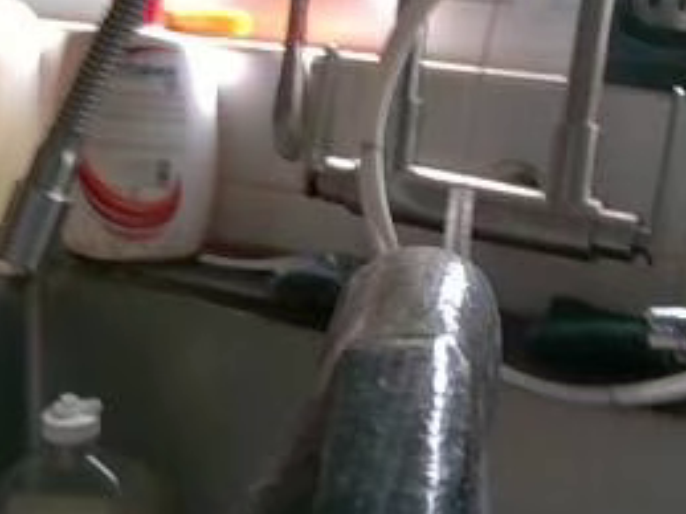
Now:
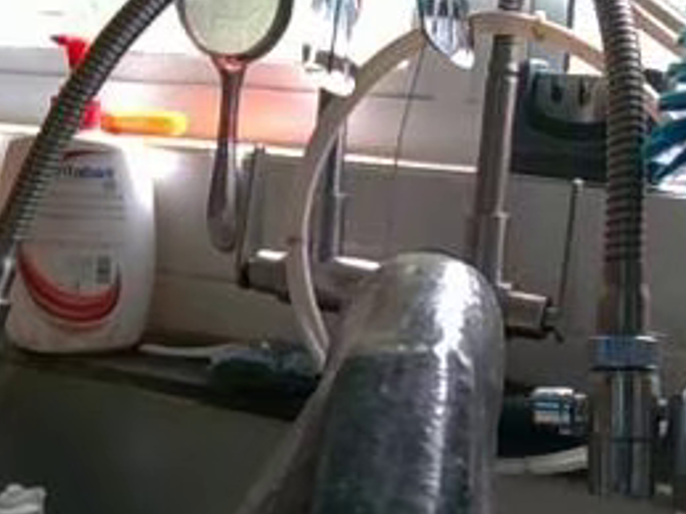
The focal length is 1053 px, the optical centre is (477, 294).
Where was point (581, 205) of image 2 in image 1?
[682, 116]
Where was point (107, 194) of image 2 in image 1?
[168, 95]
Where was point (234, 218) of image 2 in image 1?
[301, 124]
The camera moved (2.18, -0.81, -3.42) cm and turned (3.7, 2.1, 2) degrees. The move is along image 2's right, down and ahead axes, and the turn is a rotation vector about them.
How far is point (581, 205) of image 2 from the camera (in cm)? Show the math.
In image 1: (682, 116)
Lens distortion: small
Corrected for the turn = (682, 116) rotated by (-3.7, -2.1, -2) degrees = (636, 180)
Parallax in x = 636 - 581 = 55 px
Pixels from centre = 636 - 477 = 159 px
Depth = (focal length × move right - pixels from centre × move ahead) / parallax = (1053 × 2.18 - 159 × (-3.42)) / 55 = (2295.54 - (-543.78)) / 55 = 2839.32 / 55 = 51.6 cm
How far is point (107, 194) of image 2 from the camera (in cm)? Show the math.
In image 1: (168, 95)
Lens distortion: small
Corrected for the turn = (168, 95) rotated by (-3.7, -2.1, -2) degrees = (123, 174)
Parallax in y = 174 - 194 = -20 px
Pixels from centre = 174 - 294 = -120 px
Depth = (focal length × move down - pixels from centre × move ahead) / parallax = (1053 × (-0.81) - (-120) × (-3.42)) / (-20) = (-852.93 - 410.4) / (-20) = -1263.33 / (-20) = 63.2 cm
